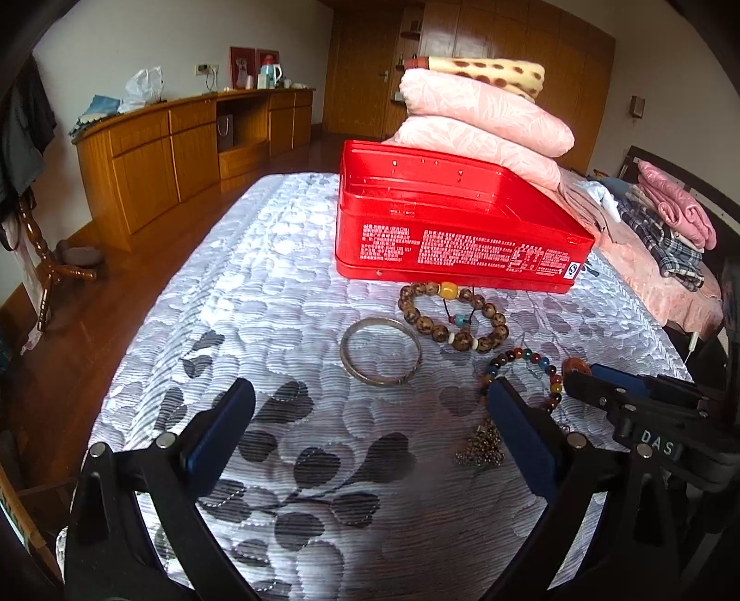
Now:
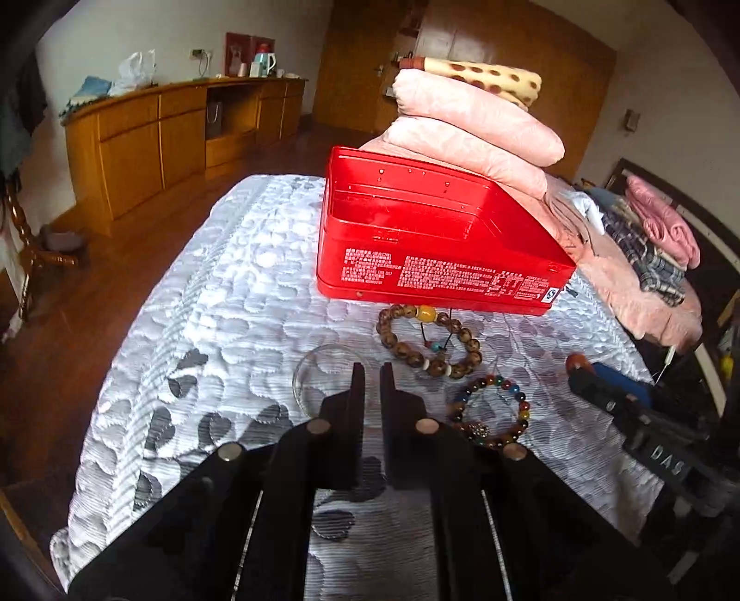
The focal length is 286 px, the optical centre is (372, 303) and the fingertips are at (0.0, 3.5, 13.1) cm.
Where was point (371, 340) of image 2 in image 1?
[393, 317]
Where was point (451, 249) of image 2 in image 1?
[468, 222]
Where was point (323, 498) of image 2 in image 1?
[345, 479]
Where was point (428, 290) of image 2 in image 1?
[449, 266]
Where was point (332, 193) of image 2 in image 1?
[347, 180]
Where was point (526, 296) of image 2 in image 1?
[548, 271]
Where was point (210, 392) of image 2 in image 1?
[225, 371]
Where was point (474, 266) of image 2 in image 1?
[493, 240]
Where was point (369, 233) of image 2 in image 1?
[385, 207]
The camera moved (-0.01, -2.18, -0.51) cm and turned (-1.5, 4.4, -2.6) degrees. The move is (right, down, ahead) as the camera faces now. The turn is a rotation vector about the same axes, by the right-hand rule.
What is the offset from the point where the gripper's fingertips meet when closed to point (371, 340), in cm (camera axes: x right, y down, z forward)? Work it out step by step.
Match in image 1: (393, 317)
Lens distortion: small
With the camera's turn undone = (393, 317) rotated by (1.5, -4.4, 2.6) degrees = (371, 310)
Disparity in y = 310 - 340 = -30 px
Pixels from centre = 310 - 303 = 7 px
Depth = (focal length × move down - pixels from centre × move ahead) / disparity = (286 × (-2.18) - 7 × (-0.51)) / (-30) = (-623.48 - (-3.57)) / (-30) = -619.91 / (-30) = 20.7 cm
Right of the camera = (x - centre x) × depth / focal length = (371 - 372) × 20.7 / 286 = -0.1 cm
Down from the camera = (y - centre y) × depth / focal length = (340 - 303) × 20.7 / 286 = 2.7 cm
From the fingertips = (right, down, depth) - fingertips = (-0.1, 2.7, 20.7) - (0.0, 3.5, 13.1) = (-0.1, -0.8, 7.6) cm
Is that point where the fingertips would close? no
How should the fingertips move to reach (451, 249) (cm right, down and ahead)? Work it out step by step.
Match in image 1: (468, 222)
Lens distortion: too large to triangulate
Estimated depth ≈ 20.1 cm
Right of the camera ≈ 5.8 cm
Down from the camera ≈ -4.0 cm
From the fingertips = (right, down, depth) - fingertips = (5.8, -4.0, 20.1) - (0.0, 3.5, 13.1) = (5.8, -7.5, 7.0) cm
Is that point where the fingertips would close? no
